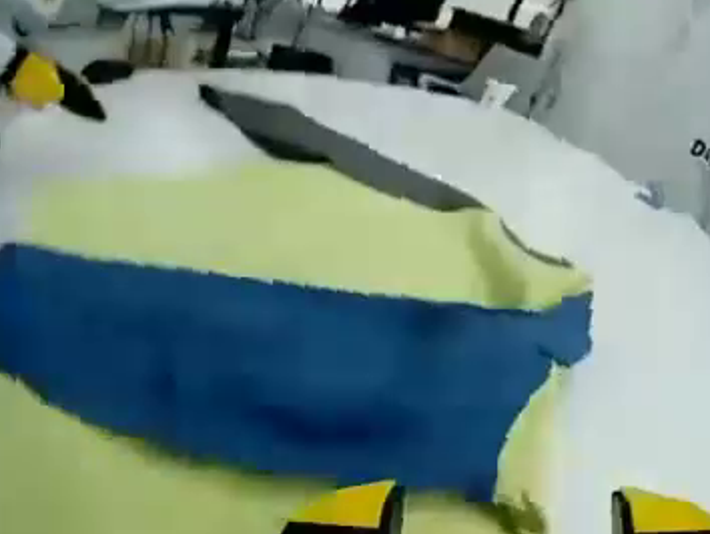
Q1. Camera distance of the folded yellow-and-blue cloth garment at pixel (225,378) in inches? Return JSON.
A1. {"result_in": 6.6}

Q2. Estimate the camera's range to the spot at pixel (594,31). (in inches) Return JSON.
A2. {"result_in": 81.9}

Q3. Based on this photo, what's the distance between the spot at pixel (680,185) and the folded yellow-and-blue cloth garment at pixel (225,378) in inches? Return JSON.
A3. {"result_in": 110.2}

